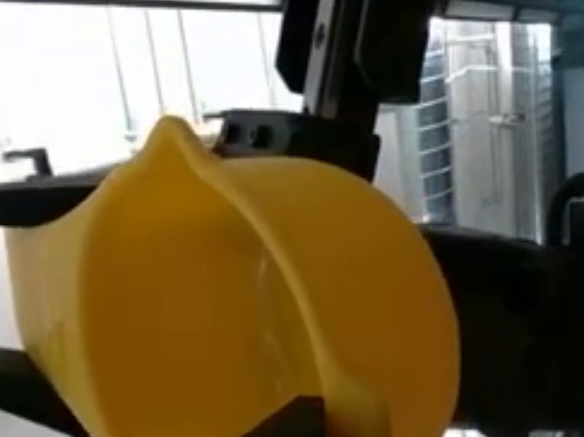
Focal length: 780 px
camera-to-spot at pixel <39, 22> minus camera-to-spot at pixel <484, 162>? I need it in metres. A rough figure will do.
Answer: Approx. -2.2 m
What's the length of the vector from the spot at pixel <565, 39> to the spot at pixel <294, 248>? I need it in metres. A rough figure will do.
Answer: Approx. 5.2 m
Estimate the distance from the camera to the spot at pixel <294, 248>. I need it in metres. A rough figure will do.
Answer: Approx. 0.1 m
